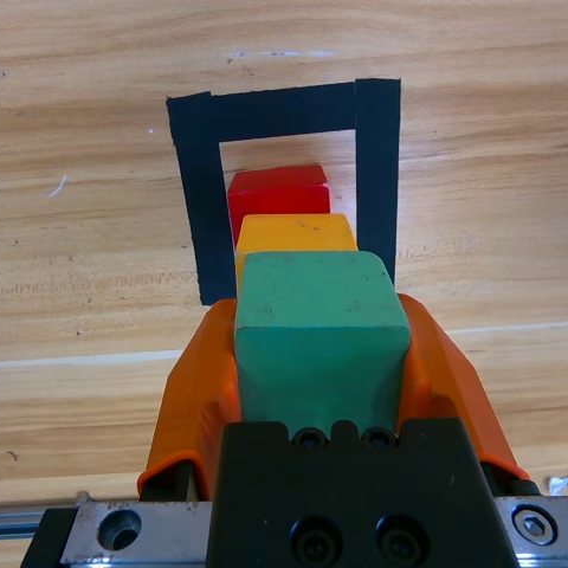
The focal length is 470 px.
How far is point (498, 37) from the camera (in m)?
0.194
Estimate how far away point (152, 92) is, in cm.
20.2
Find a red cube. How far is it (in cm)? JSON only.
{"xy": [297, 188], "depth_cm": 18.1}
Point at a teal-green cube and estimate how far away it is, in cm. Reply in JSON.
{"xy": [323, 336], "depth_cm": 10.5}
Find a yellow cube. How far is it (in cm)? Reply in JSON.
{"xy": [326, 231], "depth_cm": 17.2}
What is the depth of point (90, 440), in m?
0.290
